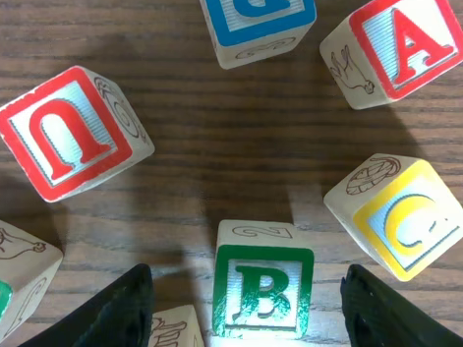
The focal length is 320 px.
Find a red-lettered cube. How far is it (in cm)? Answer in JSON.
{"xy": [396, 43], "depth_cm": 9.4}
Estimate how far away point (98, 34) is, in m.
0.12
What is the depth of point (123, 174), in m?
0.12
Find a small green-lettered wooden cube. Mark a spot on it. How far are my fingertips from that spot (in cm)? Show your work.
Where the fingertips would meet: pixel (241, 283), depth ≈ 9.5 cm
Small green-lettered wooden cube: pixel (265, 259), depth ≈ 9.7 cm
Forward = object depth - fingertip depth = 9.7 - 9.5 = 0.2 cm
Right of the fingertips ≈ 0.7 cm
Down from the fingertips ≈ -0.7 cm
Total distance = sqrt(forward^2 + right^2 + down^2) = sqrt(0.2^2 + 0.7^2 + (-0.7)^2) = 1.0 cm
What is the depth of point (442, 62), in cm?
9.5
